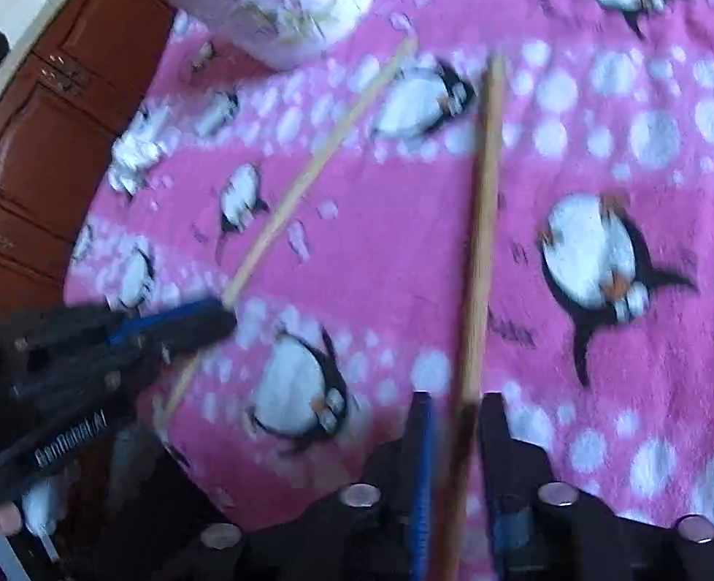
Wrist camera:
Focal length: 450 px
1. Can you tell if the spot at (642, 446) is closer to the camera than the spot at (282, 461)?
yes
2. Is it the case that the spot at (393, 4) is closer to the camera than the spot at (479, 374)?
no
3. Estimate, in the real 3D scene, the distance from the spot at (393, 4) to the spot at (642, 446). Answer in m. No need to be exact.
0.27m
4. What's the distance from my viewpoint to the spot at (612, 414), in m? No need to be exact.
0.11m
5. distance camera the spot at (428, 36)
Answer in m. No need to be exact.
0.21m
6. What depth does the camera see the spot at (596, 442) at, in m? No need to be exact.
0.11m
